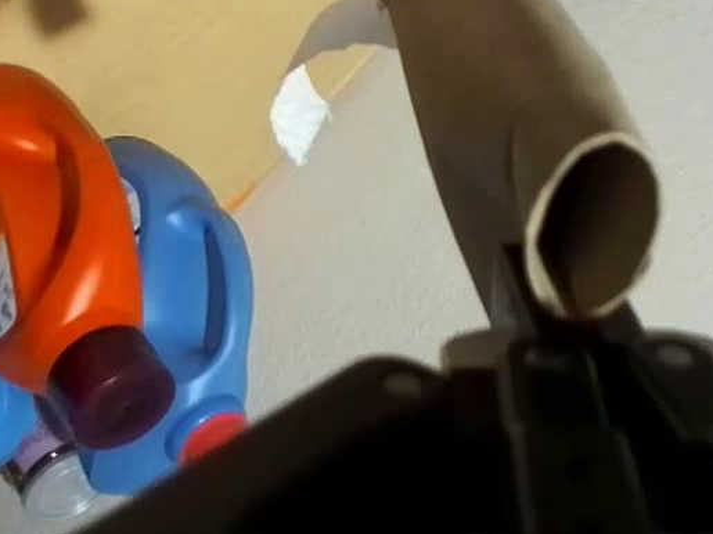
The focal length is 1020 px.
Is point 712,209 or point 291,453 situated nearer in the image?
point 291,453

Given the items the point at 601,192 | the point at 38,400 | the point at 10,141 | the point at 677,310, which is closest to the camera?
the point at 601,192

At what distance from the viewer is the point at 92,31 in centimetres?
82.5

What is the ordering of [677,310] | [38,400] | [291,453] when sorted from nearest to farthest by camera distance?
[291,453] → [677,310] → [38,400]

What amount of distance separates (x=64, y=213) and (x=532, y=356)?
24.59 inches

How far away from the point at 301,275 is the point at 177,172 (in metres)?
0.200

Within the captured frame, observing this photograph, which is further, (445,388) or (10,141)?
(10,141)

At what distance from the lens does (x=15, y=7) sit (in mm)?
769

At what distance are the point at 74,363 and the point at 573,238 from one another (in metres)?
0.559

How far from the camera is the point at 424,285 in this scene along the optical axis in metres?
0.948

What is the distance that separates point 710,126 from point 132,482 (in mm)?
553

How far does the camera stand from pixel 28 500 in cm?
95.2

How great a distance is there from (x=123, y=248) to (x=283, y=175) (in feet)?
1.236

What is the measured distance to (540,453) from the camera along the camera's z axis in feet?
0.332

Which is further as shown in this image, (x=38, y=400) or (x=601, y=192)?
(x=38, y=400)

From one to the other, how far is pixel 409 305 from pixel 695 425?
0.841 m

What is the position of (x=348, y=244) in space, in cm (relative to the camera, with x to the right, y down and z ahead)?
(-0.8, -2.3, 100.1)

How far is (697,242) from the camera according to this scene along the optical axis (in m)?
0.828

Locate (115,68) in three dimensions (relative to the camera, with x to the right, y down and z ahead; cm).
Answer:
(-20.6, -17.1, 86.3)

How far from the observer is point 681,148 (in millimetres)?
852

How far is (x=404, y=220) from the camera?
3.197 ft

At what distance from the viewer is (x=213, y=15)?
89.1 cm

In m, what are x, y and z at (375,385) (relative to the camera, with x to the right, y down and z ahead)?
(0.002, 0.014, 0.120)
